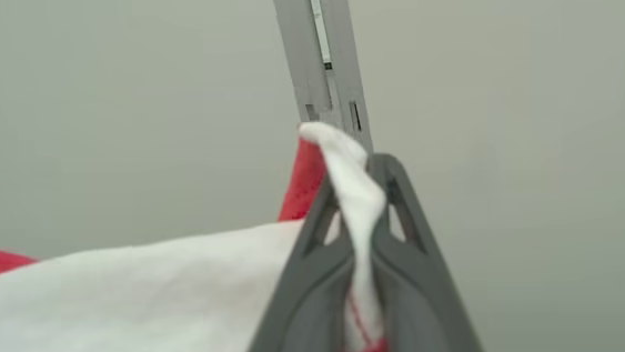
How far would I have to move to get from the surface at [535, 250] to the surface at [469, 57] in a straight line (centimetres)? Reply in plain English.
Measured in 3D, the distance from the surface at [535, 250] to the surface at [469, 57] is 23.0 cm.
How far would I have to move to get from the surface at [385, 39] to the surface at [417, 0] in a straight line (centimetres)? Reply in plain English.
Measured in 3D, the distance from the surface at [385, 39] to the surface at [417, 0] is 5.1 cm.
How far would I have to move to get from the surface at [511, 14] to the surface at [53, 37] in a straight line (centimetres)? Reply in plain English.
Measured in 3D, the distance from the surface at [511, 14] to the surface at [53, 37] is 53.3 cm.
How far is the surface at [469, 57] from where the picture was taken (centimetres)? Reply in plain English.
The camera sees the surface at [469, 57] at a depth of 53.2 cm.
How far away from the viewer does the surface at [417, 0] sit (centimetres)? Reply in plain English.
In camera coordinates, the surface at [417, 0] has a depth of 52.5 cm.
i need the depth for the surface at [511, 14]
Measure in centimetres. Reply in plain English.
The camera is separated from the surface at [511, 14] by 50.3 cm.
